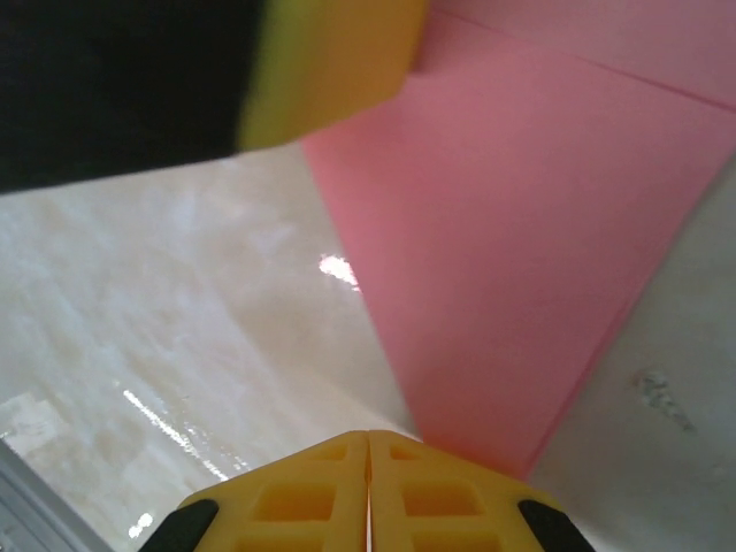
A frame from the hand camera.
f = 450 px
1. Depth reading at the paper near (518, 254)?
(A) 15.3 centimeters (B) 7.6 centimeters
(B) 7.6 centimeters
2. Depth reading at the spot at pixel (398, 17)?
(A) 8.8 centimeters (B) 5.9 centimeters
(B) 5.9 centimeters
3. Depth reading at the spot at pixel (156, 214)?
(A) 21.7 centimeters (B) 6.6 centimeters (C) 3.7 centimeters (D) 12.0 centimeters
(D) 12.0 centimeters
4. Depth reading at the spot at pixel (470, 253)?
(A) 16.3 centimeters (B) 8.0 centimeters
(B) 8.0 centimeters
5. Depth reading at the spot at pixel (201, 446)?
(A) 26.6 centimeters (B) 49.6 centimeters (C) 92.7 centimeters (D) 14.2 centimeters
(D) 14.2 centimeters
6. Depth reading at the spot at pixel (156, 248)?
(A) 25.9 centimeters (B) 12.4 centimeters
(B) 12.4 centimeters
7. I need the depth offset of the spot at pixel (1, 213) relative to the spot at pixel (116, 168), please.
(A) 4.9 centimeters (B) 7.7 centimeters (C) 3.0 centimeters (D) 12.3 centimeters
(D) 12.3 centimeters
